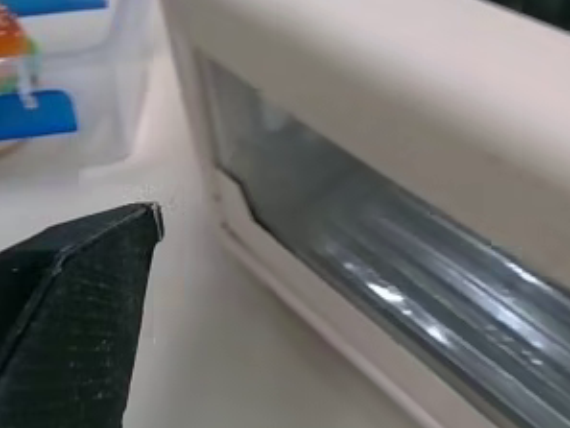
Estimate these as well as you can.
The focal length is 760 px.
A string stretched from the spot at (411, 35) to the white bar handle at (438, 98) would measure 1.4 cm.
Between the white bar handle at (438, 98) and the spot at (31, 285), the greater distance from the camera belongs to the white bar handle at (438, 98).
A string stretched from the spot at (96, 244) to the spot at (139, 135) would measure 34.0 cm.
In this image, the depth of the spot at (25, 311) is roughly 7.2 cm.
